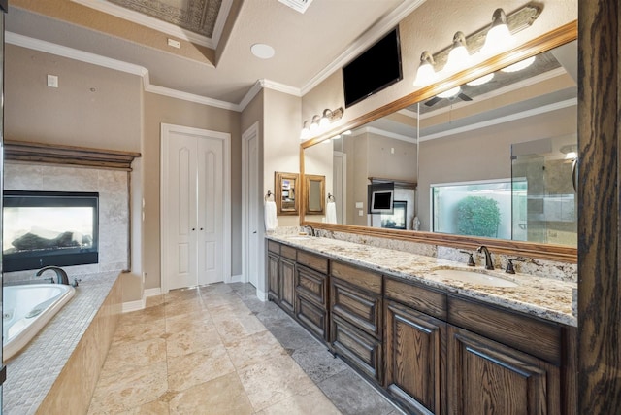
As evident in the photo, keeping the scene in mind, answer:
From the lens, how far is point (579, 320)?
0.50 m

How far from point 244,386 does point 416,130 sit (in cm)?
233

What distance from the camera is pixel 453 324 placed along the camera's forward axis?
3.92 ft

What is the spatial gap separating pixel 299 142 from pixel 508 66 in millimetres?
2381

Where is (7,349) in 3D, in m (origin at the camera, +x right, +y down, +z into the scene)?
(-1.53, 0.72, 1.24)

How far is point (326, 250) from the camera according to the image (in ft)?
6.99

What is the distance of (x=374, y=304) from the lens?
5.28ft

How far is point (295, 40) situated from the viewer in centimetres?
244

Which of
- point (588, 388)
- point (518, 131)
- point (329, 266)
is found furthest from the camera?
point (329, 266)

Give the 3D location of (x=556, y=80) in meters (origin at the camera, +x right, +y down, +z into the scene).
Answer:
(1.32, -0.68, 1.32)

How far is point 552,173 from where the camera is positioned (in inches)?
52.7

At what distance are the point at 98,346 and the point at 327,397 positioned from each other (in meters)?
1.71

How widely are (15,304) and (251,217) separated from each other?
2.33 meters

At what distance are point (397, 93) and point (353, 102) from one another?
533 millimetres

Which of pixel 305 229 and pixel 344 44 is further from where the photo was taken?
pixel 305 229

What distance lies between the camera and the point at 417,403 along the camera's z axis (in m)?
1.35

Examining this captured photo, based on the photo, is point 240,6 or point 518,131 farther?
point 240,6

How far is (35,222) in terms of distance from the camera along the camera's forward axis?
2.40 m

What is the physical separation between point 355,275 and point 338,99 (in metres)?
2.03

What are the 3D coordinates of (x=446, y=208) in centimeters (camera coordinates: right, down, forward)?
(100, 1, 180)

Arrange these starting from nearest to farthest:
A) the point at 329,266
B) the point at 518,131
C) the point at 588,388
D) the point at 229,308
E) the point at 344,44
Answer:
the point at 588,388
the point at 518,131
the point at 329,266
the point at 344,44
the point at 229,308

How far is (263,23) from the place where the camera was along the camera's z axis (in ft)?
7.29
